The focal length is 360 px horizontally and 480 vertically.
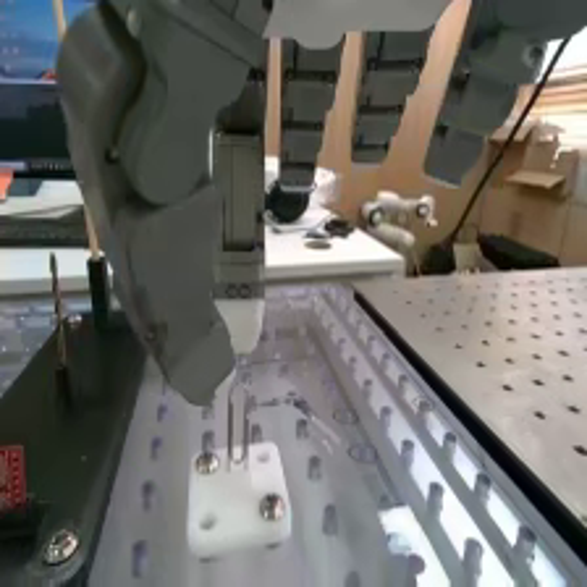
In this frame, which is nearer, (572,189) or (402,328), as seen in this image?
(402,328)

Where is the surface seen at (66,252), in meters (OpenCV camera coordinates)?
(-0.434, -0.056, 0.670)

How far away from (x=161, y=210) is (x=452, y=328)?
276mm

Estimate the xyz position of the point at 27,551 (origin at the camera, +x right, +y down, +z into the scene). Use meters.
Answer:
(-0.090, 0.065, 0.120)

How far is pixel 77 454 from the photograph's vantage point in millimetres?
156

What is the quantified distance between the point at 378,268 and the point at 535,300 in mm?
350

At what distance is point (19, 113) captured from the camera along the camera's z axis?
0.83 meters

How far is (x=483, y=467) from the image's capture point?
168mm

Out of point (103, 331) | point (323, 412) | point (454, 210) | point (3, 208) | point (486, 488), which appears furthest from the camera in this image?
point (454, 210)

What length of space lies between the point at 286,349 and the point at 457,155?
15.8cm

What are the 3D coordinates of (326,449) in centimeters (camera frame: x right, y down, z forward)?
(1.4, 5.8, 17.7)

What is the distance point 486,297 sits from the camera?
0.36 m

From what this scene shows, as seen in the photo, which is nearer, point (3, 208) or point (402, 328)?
point (402, 328)

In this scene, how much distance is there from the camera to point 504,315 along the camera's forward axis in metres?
0.32

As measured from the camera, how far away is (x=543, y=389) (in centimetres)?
22.5

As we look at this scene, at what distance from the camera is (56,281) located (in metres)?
0.18

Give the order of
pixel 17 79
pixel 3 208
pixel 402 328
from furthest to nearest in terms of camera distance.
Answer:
pixel 3 208 > pixel 17 79 > pixel 402 328

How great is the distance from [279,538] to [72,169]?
94.6cm

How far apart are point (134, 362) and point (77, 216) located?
794mm

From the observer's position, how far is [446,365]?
0.25 meters

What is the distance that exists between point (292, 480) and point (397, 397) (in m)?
0.08

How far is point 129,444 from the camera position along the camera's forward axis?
173mm

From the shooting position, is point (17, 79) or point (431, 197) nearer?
point (17, 79)
